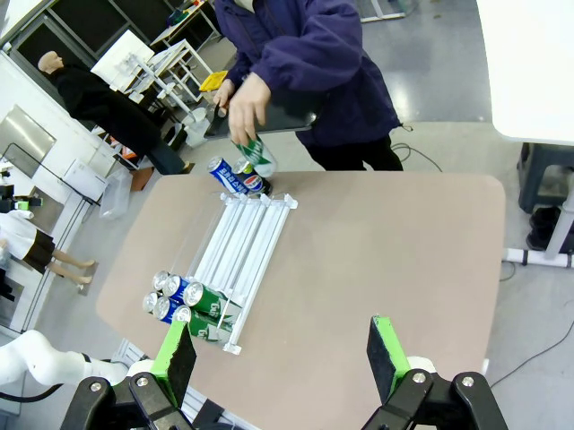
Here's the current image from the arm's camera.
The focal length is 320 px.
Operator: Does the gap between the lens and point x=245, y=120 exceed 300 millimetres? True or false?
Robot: True.
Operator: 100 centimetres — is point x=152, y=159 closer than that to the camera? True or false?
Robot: False.
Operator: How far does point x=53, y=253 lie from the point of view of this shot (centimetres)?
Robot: Point x=53, y=253 sits about 266.4 centimetres away.
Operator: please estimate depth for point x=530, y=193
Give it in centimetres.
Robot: 117.5 centimetres from the camera.
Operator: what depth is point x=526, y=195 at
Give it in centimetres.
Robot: Looks like 120.7 centimetres.
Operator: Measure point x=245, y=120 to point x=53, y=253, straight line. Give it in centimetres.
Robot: About 307.4 centimetres apart.
